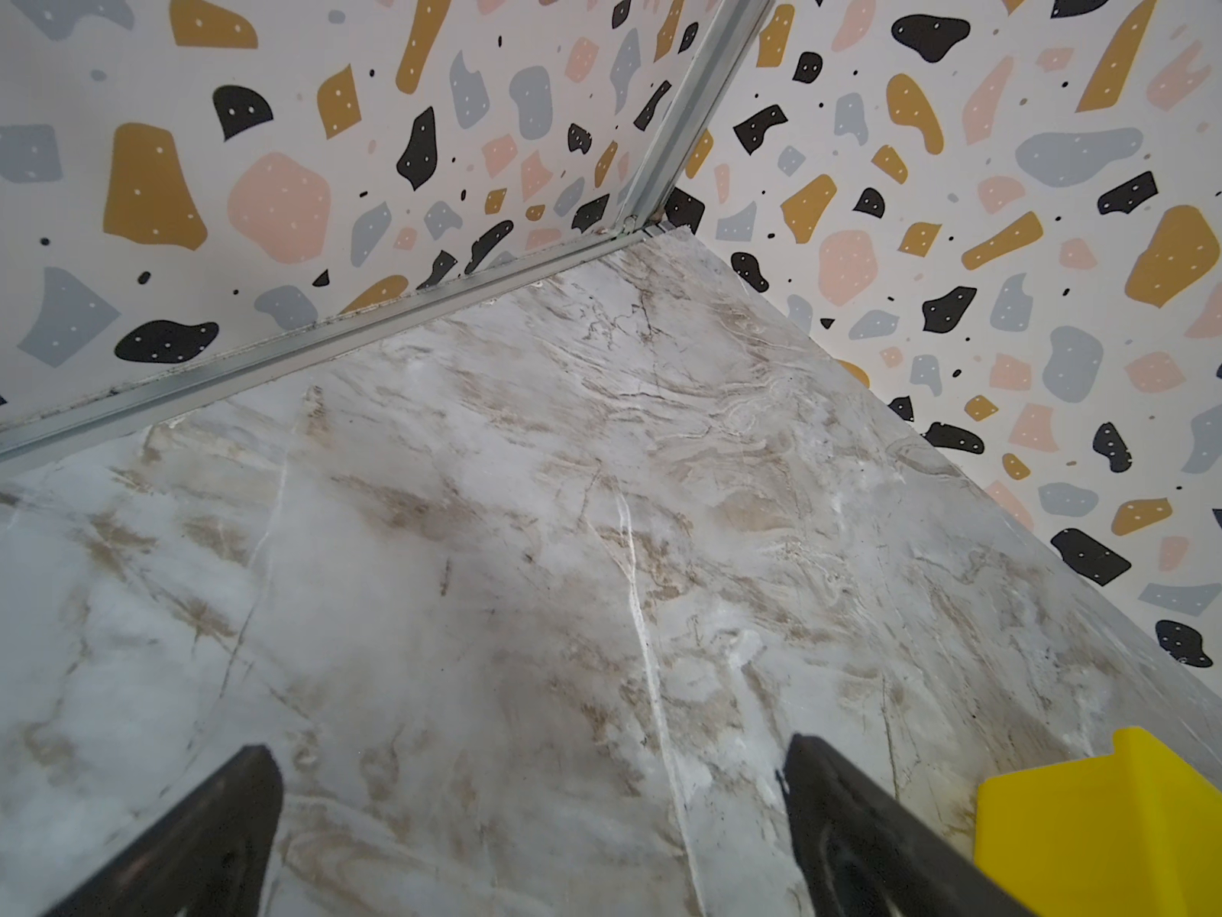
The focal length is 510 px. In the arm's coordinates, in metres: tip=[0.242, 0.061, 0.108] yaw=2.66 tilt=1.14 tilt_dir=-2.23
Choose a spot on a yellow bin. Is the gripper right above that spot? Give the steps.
Yellow bin: at (1107, 835)
Spot straight below the gripper: (417, 828)
Error right in the picture ≈ 0.267 m
Error up in the picture ≈ -0.001 m
Picture right, in the arm's axes = (cos(yaw), sin(yaw)) = (cos(2.66), sin(2.66)) = (-0.886, 0.463)
Picture up, in the arm's axes = (-sin(yaw), cos(yaw)) = (-0.463, -0.886)
Move = error right × picture right + error up × picture up = 0.267 × (-0.886, 0.463) + (-0.001) × (-0.463, -0.886) = (-0.236, 0.125) m
New position = tip + move = (0.242, 0.061) + (-0.236, 0.125) = (0.006, 0.186) m
Distance to move = √((-0.236)² + 0.125²) = 0.267 m
Lined up (within 0.02 m)? 0.267 ≥ 0.02, so no
